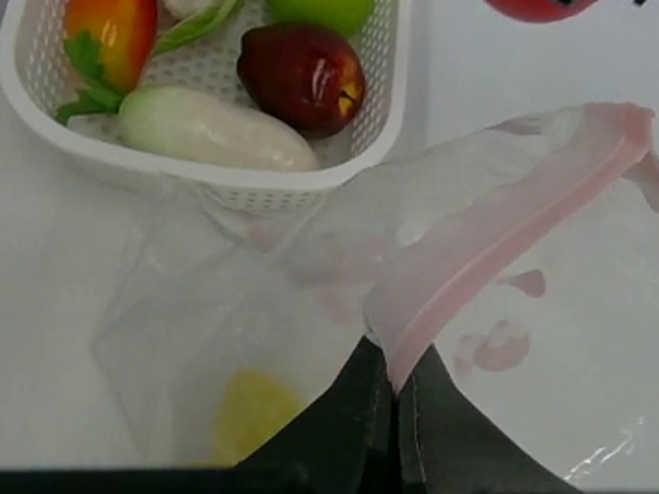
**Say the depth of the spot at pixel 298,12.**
roughly 20.5 in

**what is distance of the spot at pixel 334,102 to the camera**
roughly 18.9 in

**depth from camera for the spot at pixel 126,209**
roughly 19.3 in

